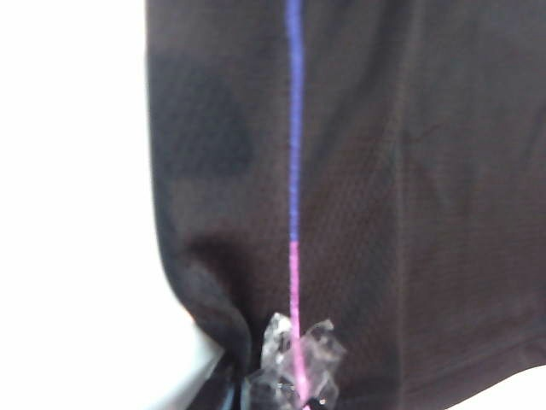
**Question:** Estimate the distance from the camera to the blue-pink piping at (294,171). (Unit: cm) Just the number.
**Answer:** 11.4

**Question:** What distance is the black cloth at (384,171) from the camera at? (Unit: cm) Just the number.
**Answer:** 13.6

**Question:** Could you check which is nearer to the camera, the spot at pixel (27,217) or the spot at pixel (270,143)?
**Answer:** spot at pixel (27,217)

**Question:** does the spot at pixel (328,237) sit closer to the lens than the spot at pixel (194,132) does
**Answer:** Nope

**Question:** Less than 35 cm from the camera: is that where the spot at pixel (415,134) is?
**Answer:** Yep

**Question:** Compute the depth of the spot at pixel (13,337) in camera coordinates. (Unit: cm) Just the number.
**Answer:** 7.9

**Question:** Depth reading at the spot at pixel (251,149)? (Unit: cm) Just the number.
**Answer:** 10.5

